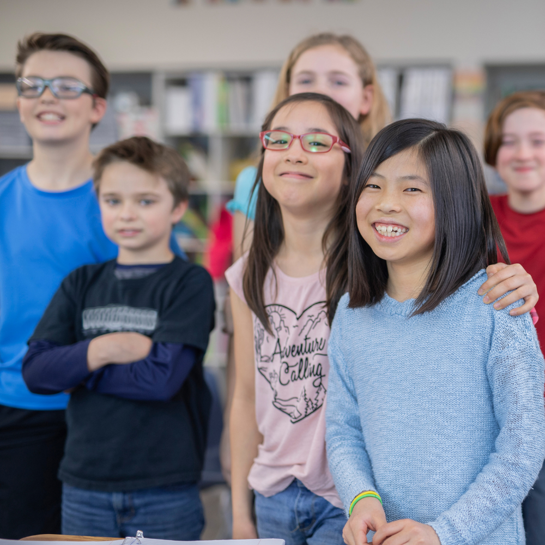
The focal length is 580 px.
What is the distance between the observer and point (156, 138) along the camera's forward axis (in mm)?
4223

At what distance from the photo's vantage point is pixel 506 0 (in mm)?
3766

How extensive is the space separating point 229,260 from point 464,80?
2.13 metres

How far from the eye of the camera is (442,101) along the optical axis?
3.77 meters

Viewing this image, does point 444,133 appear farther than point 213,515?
No

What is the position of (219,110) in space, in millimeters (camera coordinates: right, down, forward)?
(-374, -1152, 4098)

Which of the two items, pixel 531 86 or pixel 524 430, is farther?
pixel 531 86

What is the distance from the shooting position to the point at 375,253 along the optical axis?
3.58 ft

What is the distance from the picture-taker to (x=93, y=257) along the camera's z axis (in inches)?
63.5

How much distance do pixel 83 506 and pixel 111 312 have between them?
1.49 ft

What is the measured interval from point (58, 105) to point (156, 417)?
0.89 m

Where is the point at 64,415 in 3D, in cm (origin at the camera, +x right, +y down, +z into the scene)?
(-55, 38, 153)

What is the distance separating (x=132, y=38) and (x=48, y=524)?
3.66m

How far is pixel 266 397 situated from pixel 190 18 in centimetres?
363

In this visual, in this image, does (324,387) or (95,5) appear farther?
(95,5)

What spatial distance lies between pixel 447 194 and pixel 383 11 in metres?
3.40

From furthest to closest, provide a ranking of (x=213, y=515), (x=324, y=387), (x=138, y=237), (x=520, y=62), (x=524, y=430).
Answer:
(x=520, y=62), (x=213, y=515), (x=138, y=237), (x=324, y=387), (x=524, y=430)

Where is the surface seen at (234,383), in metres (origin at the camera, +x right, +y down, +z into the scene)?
(-0.11, 0.32, 1.64)

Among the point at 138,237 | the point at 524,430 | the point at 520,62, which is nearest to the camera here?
the point at 524,430

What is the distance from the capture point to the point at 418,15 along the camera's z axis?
388 cm

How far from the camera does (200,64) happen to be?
13.6ft

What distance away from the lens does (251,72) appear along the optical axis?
13.7ft

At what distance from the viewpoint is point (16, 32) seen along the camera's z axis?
14.5 feet
